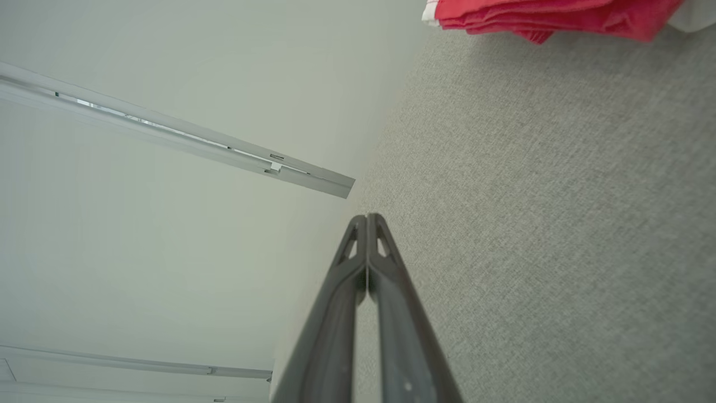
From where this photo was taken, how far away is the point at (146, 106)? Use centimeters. 62.0 cm.
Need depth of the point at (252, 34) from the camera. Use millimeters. 581 mm.
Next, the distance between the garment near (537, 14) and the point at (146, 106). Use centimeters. 76.3 cm.
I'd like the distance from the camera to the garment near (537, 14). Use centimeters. 13.1 cm.
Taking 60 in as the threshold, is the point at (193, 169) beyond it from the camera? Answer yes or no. No.
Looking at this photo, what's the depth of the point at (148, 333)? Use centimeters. 101.8 cm.
